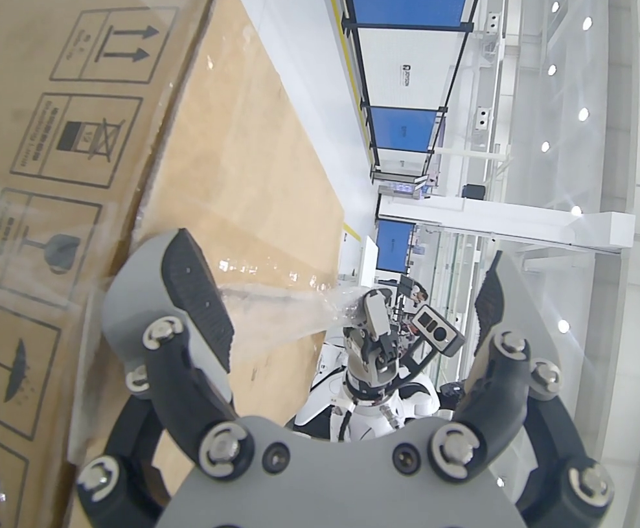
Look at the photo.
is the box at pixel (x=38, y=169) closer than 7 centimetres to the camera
Nope.
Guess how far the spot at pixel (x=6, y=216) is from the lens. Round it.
Close to 10 centimetres.
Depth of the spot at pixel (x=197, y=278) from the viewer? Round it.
The spot at pixel (x=197, y=278) sits about 10 centimetres away.
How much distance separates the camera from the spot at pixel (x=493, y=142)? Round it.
The spot at pixel (x=493, y=142) sits about 550 centimetres away.
